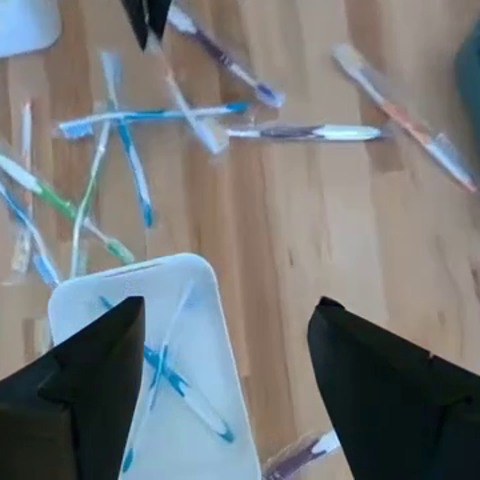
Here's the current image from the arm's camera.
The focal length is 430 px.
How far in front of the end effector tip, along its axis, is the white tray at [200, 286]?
About 27.5 centimeters.
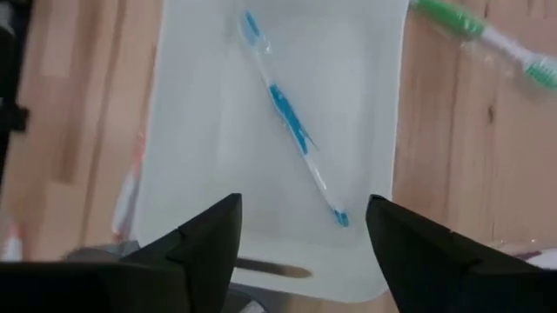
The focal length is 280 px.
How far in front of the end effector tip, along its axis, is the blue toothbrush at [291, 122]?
About 11.8 centimeters.
